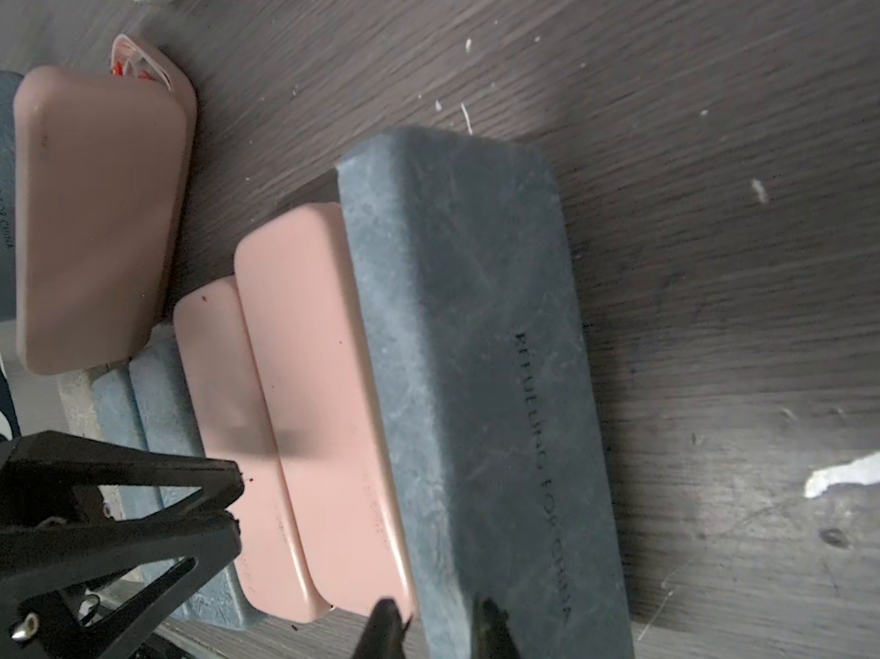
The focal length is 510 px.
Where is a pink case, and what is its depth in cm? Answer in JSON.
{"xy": [231, 415], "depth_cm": 25.7}
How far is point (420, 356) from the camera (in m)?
0.100
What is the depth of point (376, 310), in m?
0.104
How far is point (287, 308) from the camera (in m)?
0.214
